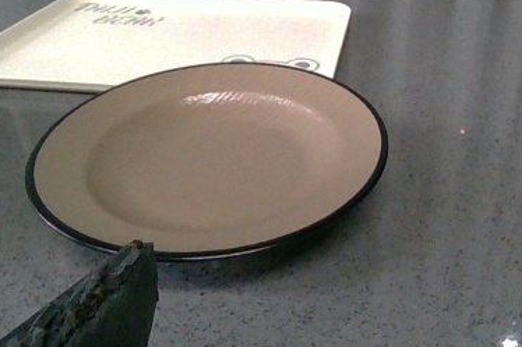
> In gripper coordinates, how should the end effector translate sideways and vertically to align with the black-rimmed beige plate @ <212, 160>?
8.9 cm left; 14.3 cm down.
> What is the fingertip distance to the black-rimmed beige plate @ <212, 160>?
30.5 cm.
